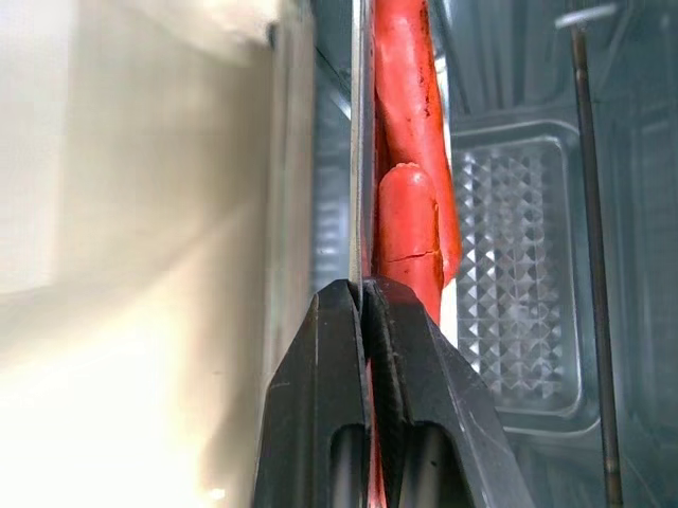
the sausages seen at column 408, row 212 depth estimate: 10.3 cm.
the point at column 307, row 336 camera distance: 7.3 cm.
